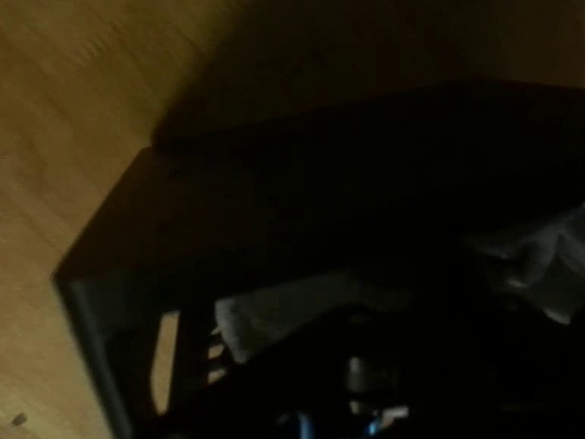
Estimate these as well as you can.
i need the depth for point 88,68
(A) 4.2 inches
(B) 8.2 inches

(B)

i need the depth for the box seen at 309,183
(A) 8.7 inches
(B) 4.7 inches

(B)

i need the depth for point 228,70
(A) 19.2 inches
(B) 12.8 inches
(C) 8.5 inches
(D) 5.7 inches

(C)

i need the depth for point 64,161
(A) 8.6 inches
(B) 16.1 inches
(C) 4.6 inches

(A)

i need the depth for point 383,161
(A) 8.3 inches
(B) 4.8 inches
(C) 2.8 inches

(B)

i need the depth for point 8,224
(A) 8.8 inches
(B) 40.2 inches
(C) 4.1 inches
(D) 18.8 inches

(A)

